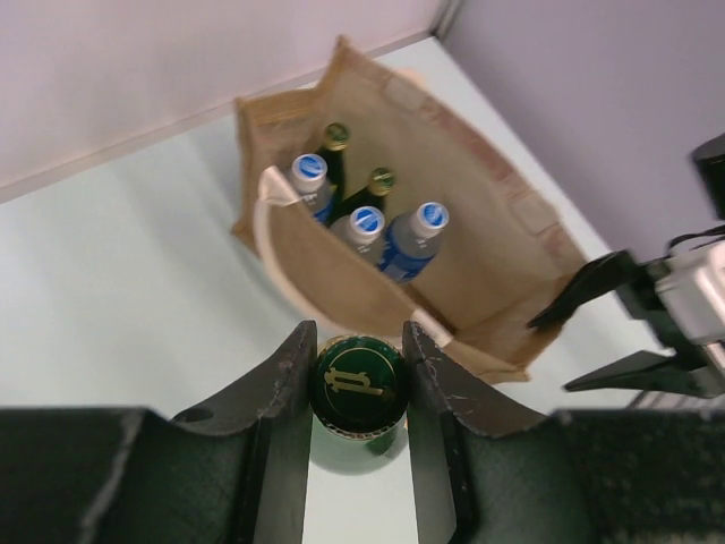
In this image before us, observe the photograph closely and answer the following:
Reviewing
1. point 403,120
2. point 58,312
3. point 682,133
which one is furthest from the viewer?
point 682,133

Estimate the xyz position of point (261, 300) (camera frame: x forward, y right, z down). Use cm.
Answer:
(57.4, -13.7, 3.3)

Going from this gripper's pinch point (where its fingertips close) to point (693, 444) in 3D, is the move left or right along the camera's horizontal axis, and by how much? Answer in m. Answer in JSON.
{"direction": "right", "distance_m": 0.026}

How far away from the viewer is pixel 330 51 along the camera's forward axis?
72.8 centimetres

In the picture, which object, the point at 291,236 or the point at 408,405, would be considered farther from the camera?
the point at 291,236

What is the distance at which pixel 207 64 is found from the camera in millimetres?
587

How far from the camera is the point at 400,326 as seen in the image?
1.273 ft

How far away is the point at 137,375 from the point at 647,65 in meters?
0.788

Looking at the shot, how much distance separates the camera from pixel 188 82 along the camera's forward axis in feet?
1.947

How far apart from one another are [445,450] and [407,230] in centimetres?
40.8

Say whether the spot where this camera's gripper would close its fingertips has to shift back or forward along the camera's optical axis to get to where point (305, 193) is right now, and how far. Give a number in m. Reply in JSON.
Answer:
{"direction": "forward", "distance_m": 0.287}

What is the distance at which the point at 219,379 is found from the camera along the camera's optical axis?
0.529 metres

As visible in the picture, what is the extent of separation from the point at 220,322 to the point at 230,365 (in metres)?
0.056

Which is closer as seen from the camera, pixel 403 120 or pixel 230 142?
pixel 403 120

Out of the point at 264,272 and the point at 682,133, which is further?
the point at 682,133

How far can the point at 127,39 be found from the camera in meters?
0.485

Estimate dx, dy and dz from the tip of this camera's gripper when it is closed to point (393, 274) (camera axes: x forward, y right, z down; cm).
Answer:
(36.8, 3.3, -1.9)

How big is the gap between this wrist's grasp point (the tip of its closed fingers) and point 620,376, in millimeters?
278

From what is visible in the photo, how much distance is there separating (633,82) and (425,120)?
40.0cm

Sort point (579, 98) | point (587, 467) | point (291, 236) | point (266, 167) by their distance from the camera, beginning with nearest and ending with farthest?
point (587, 467)
point (266, 167)
point (291, 236)
point (579, 98)

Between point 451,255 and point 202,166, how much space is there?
0.367m

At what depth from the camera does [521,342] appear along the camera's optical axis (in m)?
0.385

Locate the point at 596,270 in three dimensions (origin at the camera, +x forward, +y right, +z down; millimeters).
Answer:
(336, 176, -4)

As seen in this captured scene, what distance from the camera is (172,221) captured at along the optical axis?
1.905ft

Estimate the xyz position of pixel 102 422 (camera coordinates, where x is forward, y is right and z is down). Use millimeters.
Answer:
(34, -20, 11)

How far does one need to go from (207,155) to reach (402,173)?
29.4 centimetres

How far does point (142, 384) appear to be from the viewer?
0.505 meters
